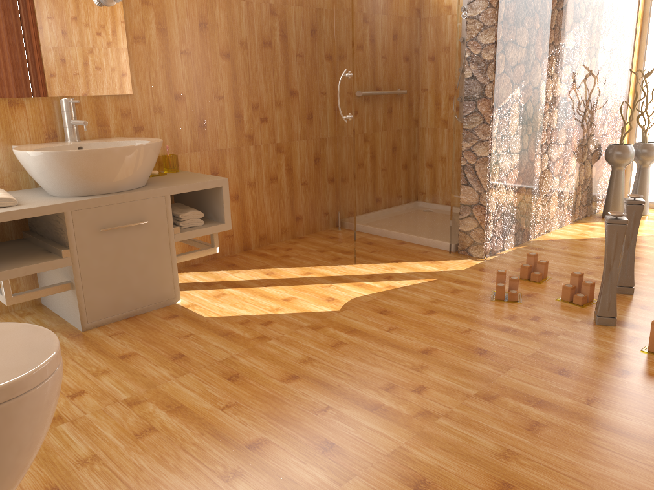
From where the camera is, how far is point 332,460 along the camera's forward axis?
1.60m

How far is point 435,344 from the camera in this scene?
7.49ft

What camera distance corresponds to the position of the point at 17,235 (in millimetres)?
2702

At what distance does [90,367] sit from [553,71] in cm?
303

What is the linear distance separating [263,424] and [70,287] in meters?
1.18

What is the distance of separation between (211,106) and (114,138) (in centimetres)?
64

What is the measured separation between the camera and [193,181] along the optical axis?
2801mm

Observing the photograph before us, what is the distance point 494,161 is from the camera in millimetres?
3189

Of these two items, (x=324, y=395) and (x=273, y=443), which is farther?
(x=324, y=395)

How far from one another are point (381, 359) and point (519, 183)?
5.80 feet

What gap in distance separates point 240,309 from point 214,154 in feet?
3.61

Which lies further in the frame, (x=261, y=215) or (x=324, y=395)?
(x=261, y=215)

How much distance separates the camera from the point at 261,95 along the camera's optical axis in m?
3.53

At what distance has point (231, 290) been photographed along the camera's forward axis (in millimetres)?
2954

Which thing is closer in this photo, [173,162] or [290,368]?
[290,368]

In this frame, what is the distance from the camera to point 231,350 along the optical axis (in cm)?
228

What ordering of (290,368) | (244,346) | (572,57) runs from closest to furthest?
(290,368), (244,346), (572,57)

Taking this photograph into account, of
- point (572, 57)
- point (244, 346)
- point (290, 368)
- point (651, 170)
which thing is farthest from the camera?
point (651, 170)

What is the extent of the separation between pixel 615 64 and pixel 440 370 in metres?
3.17

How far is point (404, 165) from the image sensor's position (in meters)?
4.64

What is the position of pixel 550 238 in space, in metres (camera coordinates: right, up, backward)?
(1.46, 0.04, -3.76)

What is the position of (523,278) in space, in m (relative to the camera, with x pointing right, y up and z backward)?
(1.03, -0.17, -3.01)

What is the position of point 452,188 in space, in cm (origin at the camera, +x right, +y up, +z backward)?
(74, 33, -338)
